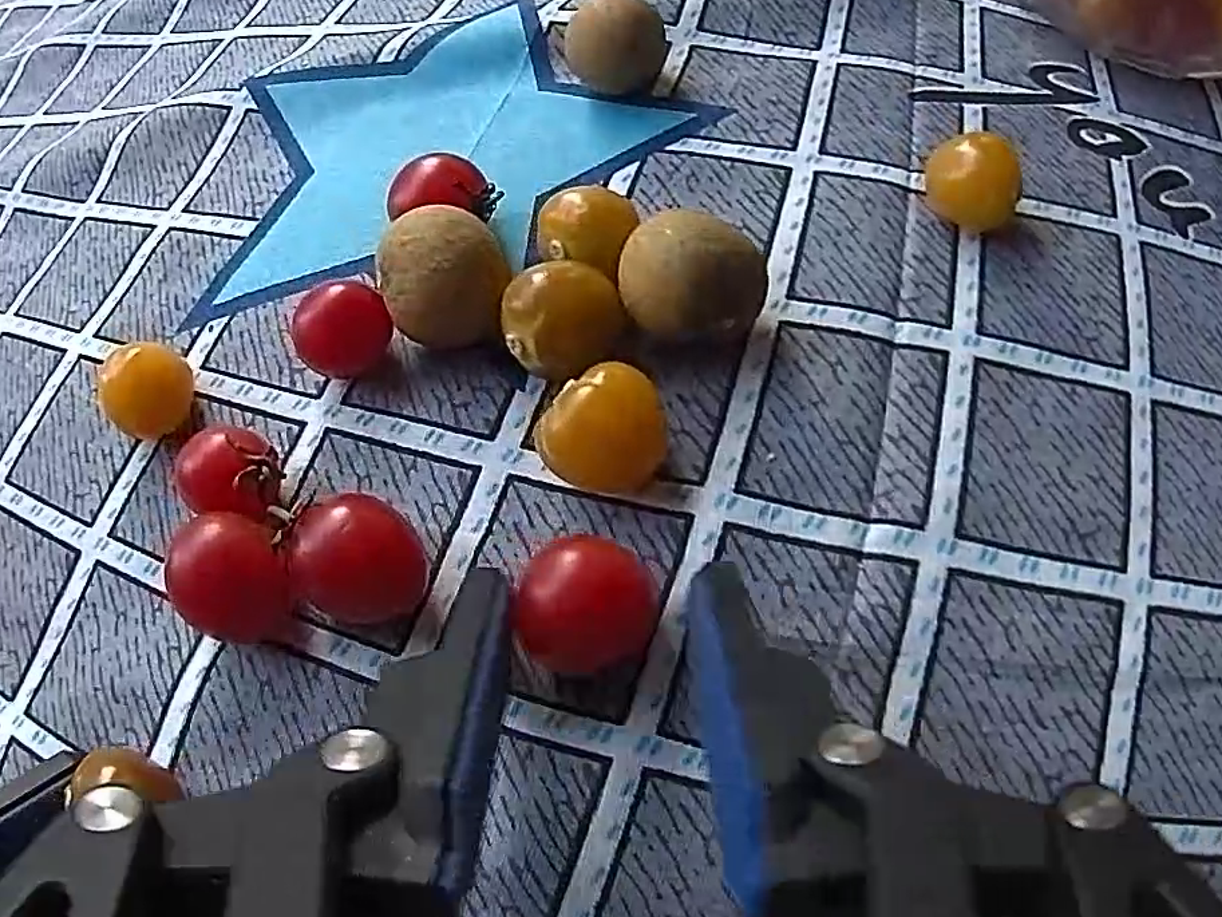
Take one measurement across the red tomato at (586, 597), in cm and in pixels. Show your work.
Physical size ≈ 2.2 cm
Endpoints: (586, 534), (586, 678)
Size in the image = 678 − 534 = 144 px
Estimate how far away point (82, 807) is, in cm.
6.4
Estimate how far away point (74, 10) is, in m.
0.296
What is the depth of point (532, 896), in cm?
10.6
